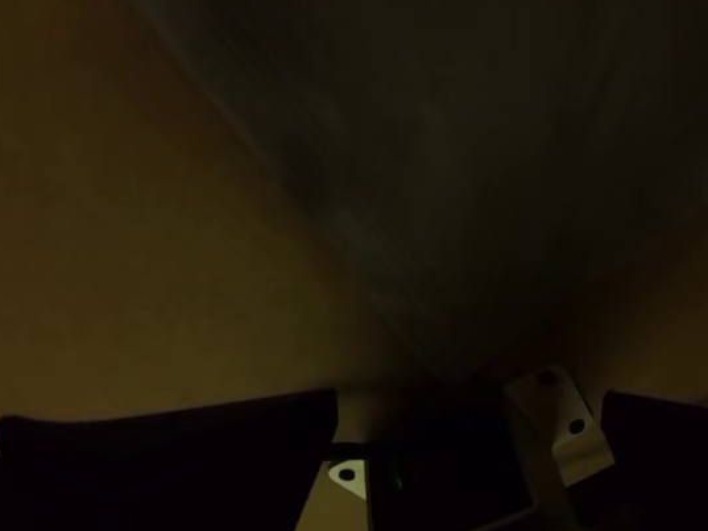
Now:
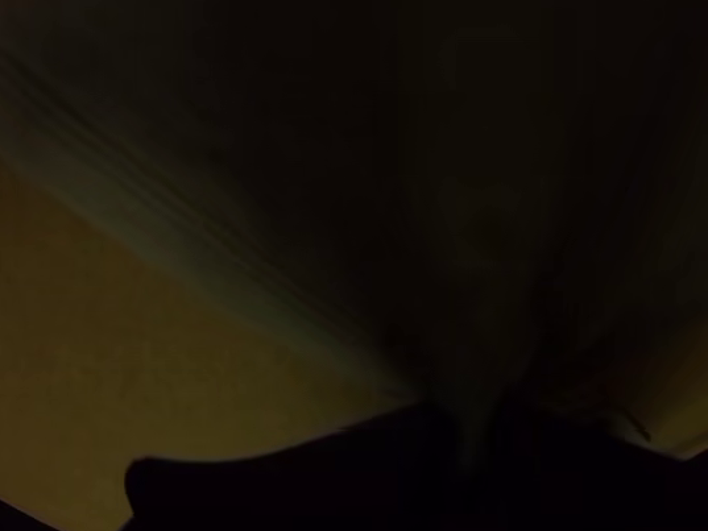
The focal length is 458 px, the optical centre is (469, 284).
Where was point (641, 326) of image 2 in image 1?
[580, 273]
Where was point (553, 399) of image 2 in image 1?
[512, 332]
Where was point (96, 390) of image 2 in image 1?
[148, 272]
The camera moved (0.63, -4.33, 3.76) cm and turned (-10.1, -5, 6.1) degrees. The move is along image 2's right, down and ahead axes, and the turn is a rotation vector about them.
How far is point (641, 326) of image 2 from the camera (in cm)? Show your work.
In image 1: (580, 273)
Lens distortion: too large to triangulate
Depth by eye ≈ 10.2 cm
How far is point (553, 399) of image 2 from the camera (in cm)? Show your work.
In image 1: (512, 332)
Lens distortion: small
Corrected for the turn = (512, 332) rotated by (10.1, 5, -6.1) degrees = (553, 244)
Disparity in y = 244 − 399 = -155 px
Pixels from centre = 244 − 284 = -40 px
Depth = (focal length × move down − pixels from centre × move ahead) / disparity = (458 × (-4.33) − (-40) × 3.76) / (-155) = (-1983.14 − (-150.4)) / (-155) = -1832.74 / (-155) = 11.8 cm
